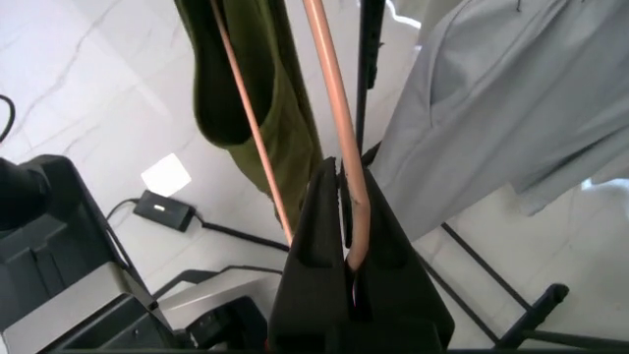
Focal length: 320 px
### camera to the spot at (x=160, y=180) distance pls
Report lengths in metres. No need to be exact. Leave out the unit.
1.22

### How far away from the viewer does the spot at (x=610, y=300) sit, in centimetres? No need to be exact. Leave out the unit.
94

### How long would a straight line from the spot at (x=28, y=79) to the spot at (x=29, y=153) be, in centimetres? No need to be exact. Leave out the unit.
43

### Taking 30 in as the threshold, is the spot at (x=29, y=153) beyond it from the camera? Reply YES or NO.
YES.

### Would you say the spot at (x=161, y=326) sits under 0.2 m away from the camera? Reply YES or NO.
NO.

